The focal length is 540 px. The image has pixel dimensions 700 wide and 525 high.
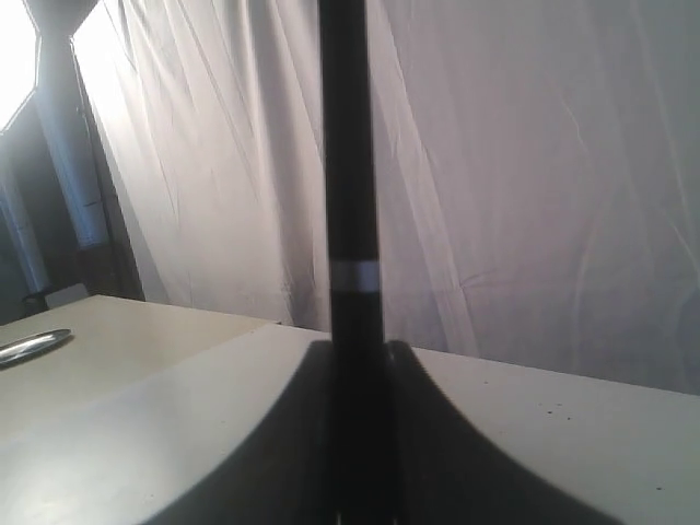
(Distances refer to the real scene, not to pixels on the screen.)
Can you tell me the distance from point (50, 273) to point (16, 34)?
1.356 m

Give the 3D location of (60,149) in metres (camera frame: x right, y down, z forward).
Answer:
(-1.431, -0.446, 2.698)

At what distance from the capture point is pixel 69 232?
9.507ft

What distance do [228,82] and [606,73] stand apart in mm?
825

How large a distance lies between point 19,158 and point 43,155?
21.26 inches

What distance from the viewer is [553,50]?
1.945 feet

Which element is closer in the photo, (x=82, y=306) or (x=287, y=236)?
(x=287, y=236)

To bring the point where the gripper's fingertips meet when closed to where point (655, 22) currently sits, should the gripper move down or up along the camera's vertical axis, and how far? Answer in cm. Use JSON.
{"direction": "up", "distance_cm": 23.7}

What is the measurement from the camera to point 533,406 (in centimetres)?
51.9

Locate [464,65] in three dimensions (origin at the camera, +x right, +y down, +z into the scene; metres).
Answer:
(0.146, -0.221, 0.687)

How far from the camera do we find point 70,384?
97.7cm

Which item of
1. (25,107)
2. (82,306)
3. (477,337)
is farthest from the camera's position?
(25,107)

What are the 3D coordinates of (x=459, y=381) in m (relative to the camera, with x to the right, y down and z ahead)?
(0.124, 0.159, 0.605)

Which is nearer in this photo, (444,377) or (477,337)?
(444,377)

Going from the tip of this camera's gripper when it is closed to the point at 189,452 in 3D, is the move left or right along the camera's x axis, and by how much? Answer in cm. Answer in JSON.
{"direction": "left", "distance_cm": 17.6}

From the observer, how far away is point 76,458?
653 millimetres

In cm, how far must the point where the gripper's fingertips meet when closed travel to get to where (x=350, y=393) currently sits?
2.1

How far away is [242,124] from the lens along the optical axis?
1.166m

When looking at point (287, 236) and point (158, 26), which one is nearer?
point (287, 236)

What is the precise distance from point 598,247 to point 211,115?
0.941m

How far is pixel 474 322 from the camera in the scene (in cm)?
78.8

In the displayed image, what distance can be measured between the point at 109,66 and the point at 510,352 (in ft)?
5.063

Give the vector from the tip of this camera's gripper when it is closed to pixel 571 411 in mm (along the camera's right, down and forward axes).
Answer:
(200, 123, 373)

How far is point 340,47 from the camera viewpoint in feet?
0.336

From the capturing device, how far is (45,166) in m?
2.958

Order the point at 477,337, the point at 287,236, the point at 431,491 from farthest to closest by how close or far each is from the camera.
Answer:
the point at 287,236
the point at 477,337
the point at 431,491

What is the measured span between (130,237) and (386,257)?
1400mm
